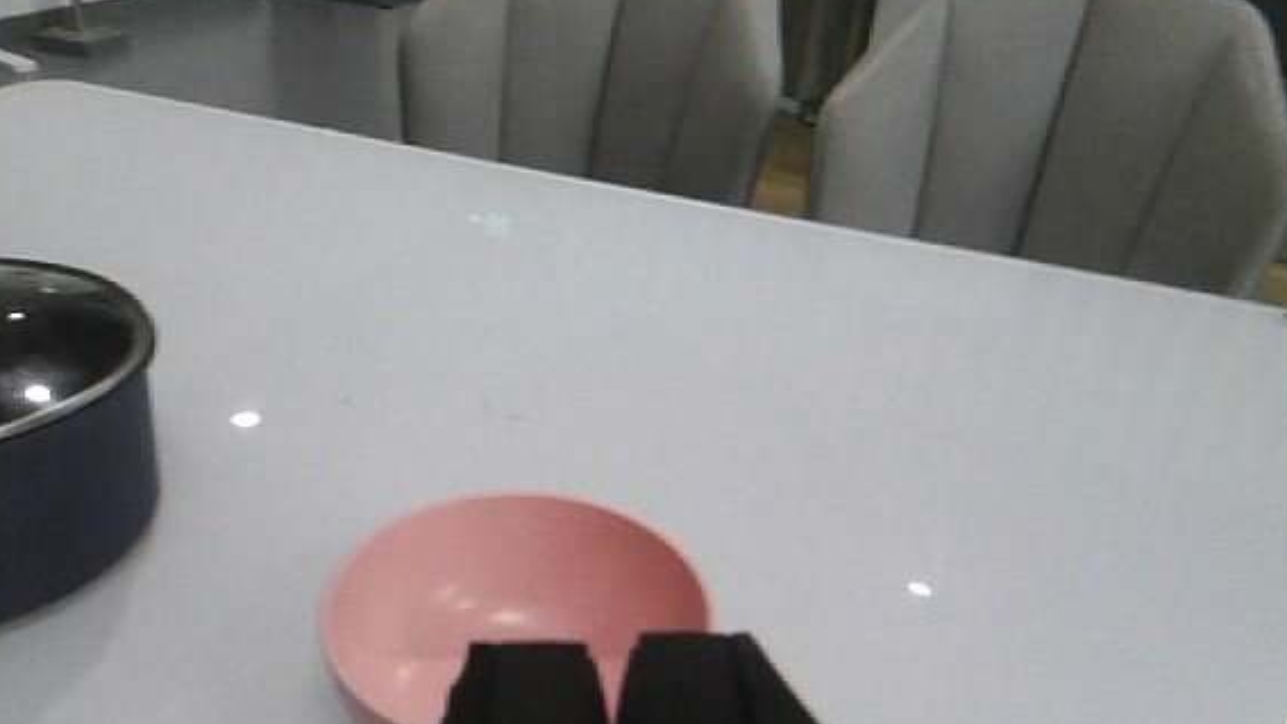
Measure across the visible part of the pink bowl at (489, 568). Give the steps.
Physical size ≈ 13.0 cm
Edge pixels: (330, 657), (688, 565)
Size in the image = √((688 − 330)² + (657 − 565)²) = 370 px
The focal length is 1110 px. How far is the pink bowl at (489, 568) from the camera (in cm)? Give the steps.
Distance from the camera = focal length × physical size / size in the image = 1110 × 13.0 / 370 = 39.0 cm
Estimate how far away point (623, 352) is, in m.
0.679
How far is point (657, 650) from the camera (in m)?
0.111
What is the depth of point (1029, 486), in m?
0.578
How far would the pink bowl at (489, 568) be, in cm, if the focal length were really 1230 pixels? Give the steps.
Distance from the camera = focal length × physical size / size in the image = 1230 × 13.0 / 370 = 43.2 cm
